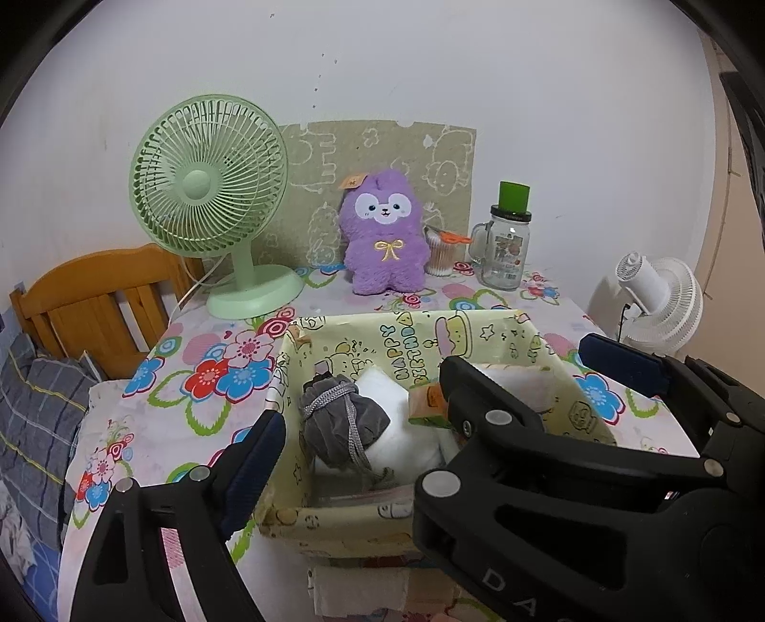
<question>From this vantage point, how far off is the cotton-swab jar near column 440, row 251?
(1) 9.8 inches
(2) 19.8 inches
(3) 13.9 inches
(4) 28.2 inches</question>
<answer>2</answer>
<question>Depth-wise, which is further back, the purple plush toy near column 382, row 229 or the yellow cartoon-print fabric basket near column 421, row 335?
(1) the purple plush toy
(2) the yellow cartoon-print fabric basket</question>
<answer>1</answer>
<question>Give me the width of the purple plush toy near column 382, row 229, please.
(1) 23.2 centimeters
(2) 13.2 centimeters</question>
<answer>2</answer>
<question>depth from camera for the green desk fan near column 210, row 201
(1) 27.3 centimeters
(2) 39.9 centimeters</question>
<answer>1</answer>
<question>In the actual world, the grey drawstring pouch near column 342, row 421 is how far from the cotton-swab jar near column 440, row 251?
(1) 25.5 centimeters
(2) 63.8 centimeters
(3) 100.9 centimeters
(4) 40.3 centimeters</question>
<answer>4</answer>
